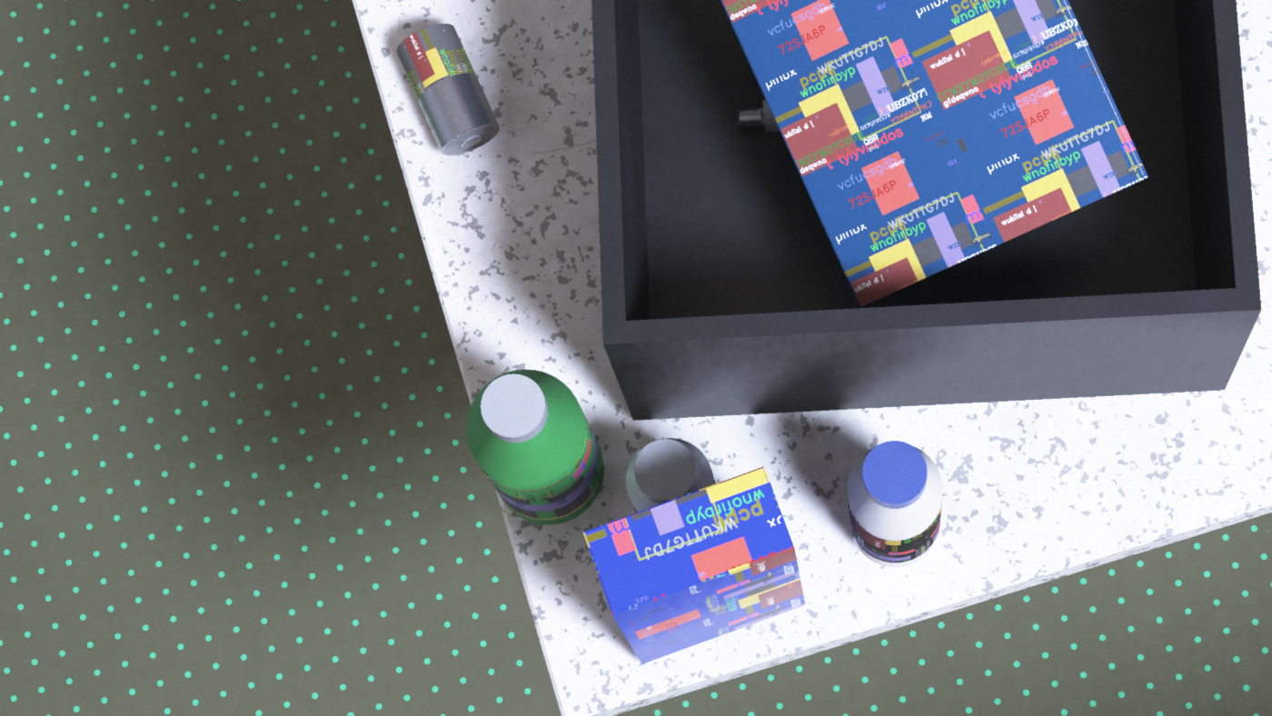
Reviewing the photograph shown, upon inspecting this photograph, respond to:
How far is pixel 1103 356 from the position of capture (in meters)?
1.533

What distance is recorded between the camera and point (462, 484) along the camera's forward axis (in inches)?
93.66

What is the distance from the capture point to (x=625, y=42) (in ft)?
5.158

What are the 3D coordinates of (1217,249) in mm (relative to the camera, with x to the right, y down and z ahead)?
(276, -52, 1519)

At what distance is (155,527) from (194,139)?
11.90 inches

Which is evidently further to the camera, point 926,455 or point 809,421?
point 809,421

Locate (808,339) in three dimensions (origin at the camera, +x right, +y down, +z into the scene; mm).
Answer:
(79, -9, 1477)

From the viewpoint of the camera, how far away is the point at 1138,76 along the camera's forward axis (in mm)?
1654

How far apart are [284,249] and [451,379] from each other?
165 millimetres

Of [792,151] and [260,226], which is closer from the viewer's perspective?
[792,151]

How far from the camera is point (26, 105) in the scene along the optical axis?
2474 millimetres

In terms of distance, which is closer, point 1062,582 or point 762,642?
point 762,642

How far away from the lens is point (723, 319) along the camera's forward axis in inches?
57.90

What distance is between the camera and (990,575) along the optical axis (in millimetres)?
1605

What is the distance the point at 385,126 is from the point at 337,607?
1.218 feet

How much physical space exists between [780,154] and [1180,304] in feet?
0.919

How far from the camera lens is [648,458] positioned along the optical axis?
60.55 inches
